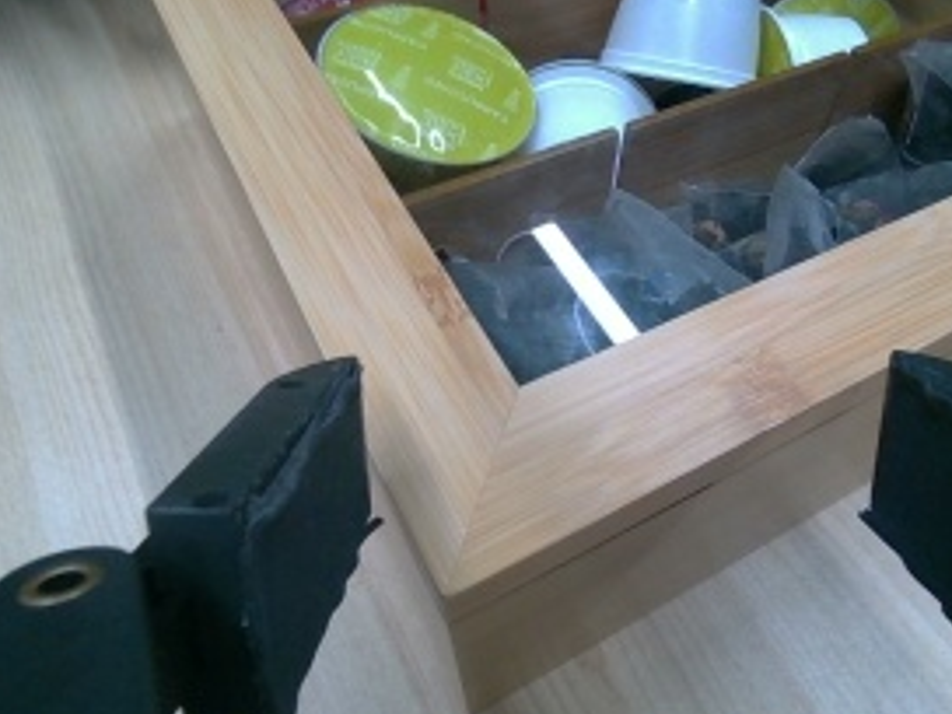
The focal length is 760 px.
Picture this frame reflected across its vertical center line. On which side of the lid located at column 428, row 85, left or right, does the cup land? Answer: left
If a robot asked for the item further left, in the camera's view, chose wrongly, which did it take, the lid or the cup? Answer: the cup
